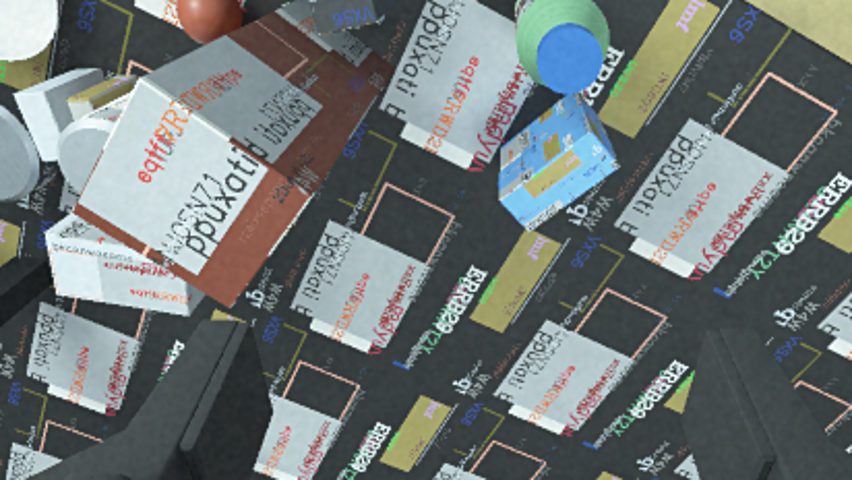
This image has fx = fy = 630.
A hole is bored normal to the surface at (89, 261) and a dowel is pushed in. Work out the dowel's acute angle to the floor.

90°

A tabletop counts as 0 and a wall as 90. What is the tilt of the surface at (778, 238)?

0°

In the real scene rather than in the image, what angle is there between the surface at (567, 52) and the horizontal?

0°

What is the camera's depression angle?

61°

